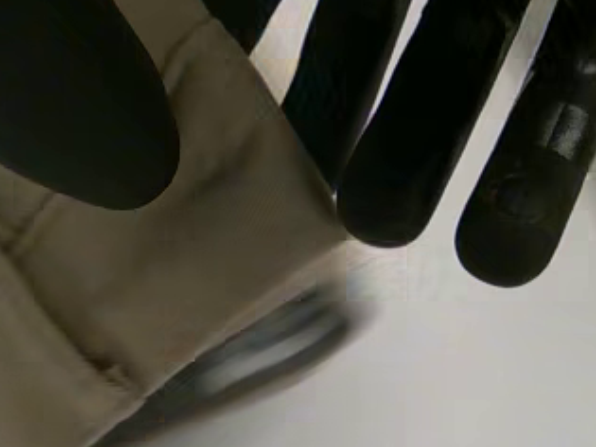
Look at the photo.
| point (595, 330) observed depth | 56.5 centimeters. |
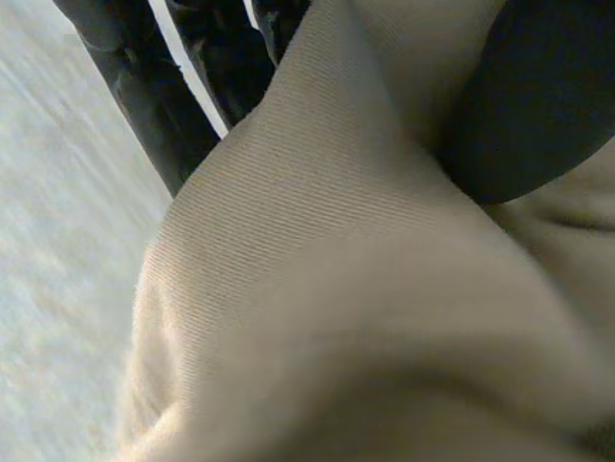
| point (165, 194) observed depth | 52.1 centimeters. |
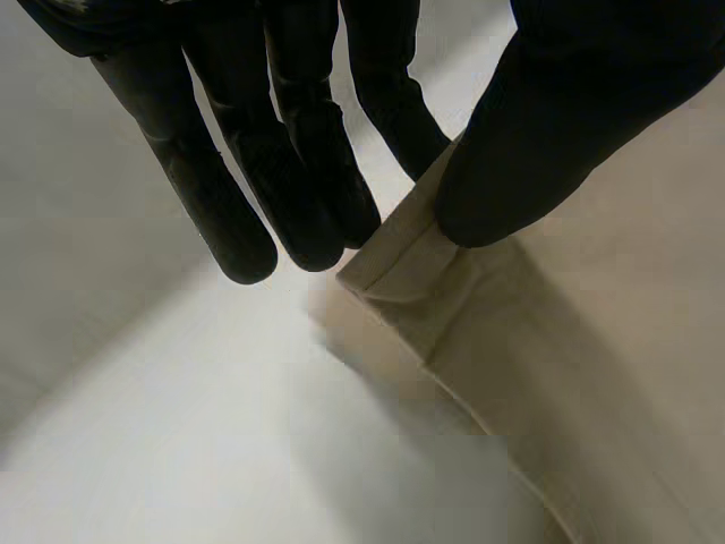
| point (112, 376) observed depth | 52.8 centimeters. |
